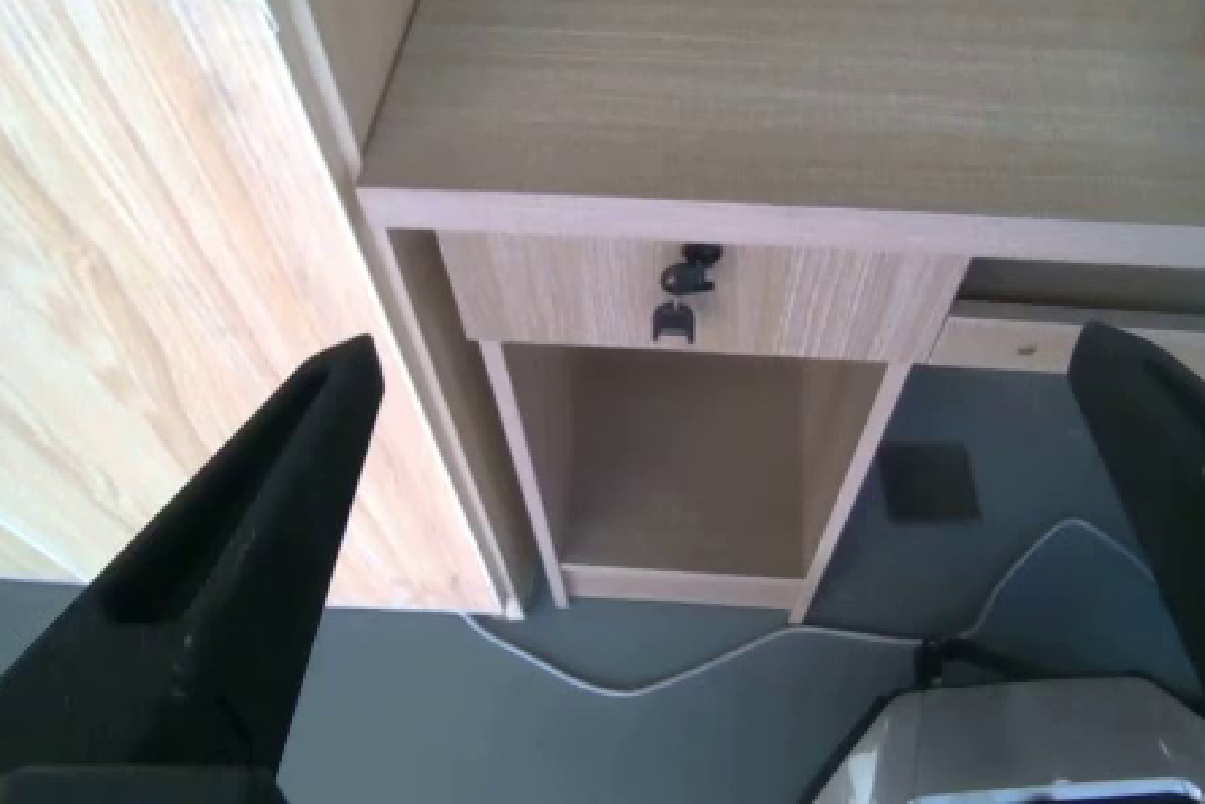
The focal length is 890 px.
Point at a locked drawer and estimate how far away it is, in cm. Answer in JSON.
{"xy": [846, 304], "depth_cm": 51.1}
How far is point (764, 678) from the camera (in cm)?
101.2
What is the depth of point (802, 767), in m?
0.975
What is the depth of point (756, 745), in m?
0.974
